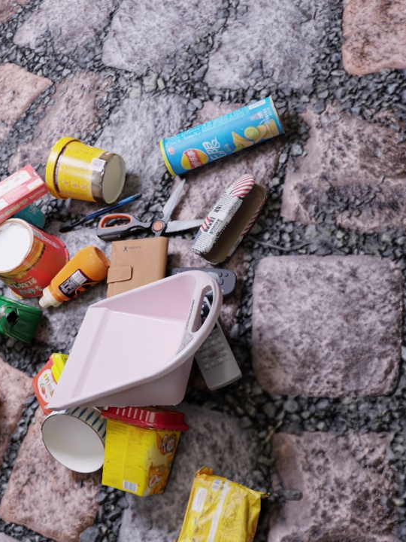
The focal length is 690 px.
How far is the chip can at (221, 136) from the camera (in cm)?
122.1
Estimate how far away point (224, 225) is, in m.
1.115
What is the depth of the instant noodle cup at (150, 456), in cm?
104.8
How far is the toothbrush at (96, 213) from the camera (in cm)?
129.3
